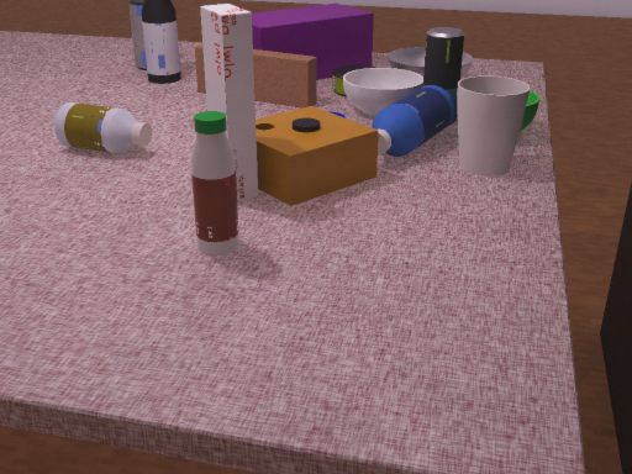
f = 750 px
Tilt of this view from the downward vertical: 63°
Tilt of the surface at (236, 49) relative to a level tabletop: 90°
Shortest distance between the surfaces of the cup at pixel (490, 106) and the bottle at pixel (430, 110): 45 mm
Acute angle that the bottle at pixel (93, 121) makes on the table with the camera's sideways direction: 20°
